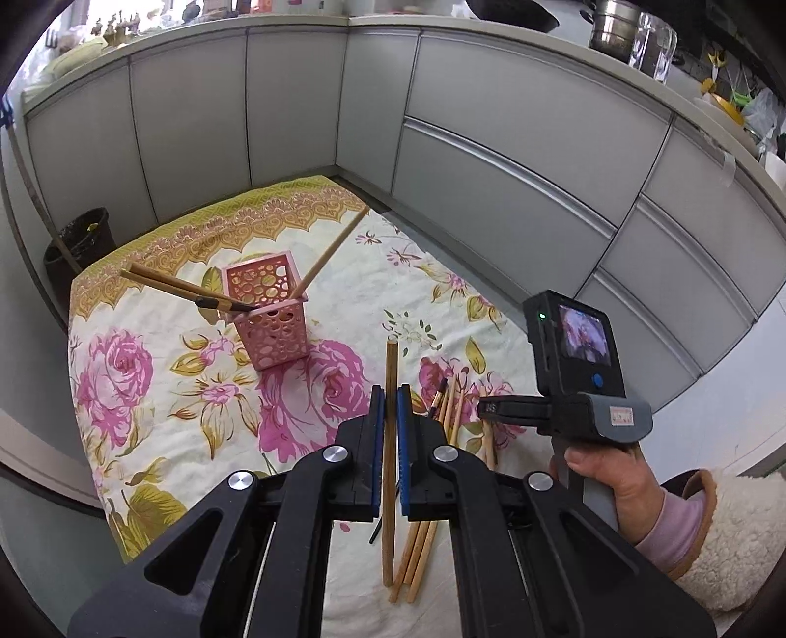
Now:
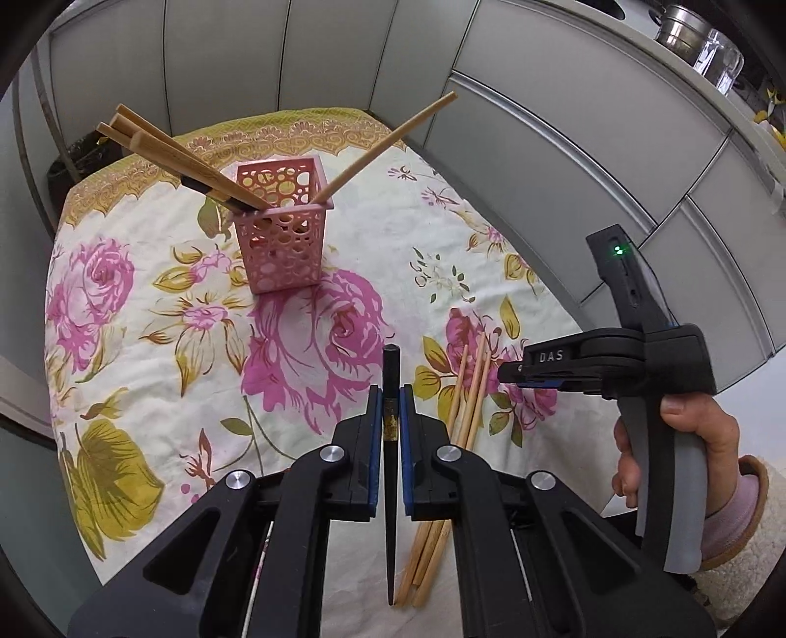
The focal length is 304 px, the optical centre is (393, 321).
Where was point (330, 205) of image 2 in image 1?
[305, 298]
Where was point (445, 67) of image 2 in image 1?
[398, 114]
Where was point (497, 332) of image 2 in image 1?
[465, 370]
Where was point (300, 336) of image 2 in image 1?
[300, 400]
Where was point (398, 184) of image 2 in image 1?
[365, 251]
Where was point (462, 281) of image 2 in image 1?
[429, 332]
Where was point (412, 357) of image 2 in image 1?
hidden
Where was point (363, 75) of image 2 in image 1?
[324, 132]
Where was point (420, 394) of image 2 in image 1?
hidden
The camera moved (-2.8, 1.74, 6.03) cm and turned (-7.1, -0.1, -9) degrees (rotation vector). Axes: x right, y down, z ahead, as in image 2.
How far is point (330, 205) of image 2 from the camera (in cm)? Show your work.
Match in image 1: (305, 298)
Lens distortion: too large to triangulate
Estimated depth ~ 20.2 cm
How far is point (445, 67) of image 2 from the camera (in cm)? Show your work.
Match in image 1: (398, 114)
Lens distortion: too large to triangulate
Estimated depth ~ 69.5 cm
